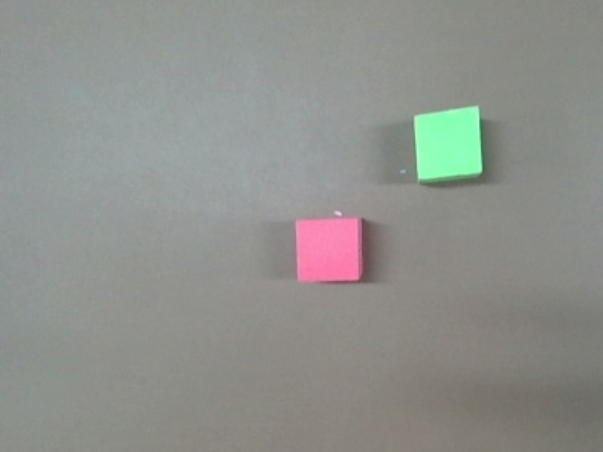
> After rotating the image 180 degrees, does the pink block at (327, 243) appear to the left of the green cube at (446, 135)?
no
> Suppose a detector swapped the horizontal pixel positions of the pink block at (327, 243) and the green cube at (446, 135), with x growing rightward. Would the x-value it gives the pink block at (327, 243) be too large or too small?
too large
> Reading the photo as a north-up map, which of the pink block at (327, 243) or the green cube at (446, 135) would you reach first when walking in from its southern edge?
the pink block
> Which of the pink block at (327, 243) or the green cube at (446, 135) survives longer if the picture is cropped downward from its top?
the pink block
